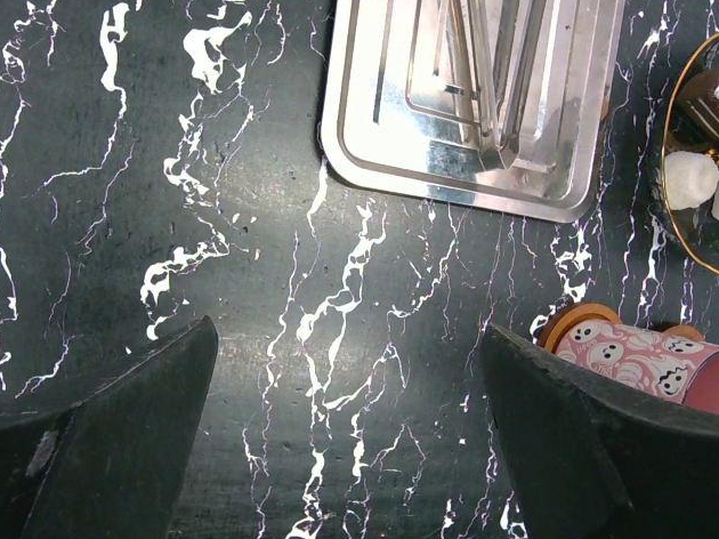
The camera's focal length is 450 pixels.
The surface at (555, 38) and the surface at (59, 129) sit about 38 cm from each other.
The surface at (237, 469) and the surface at (346, 180) sit about 22 cm from each other.
The surface at (503, 263) and the surface at (614, 467) sit about 32 cm from each other.
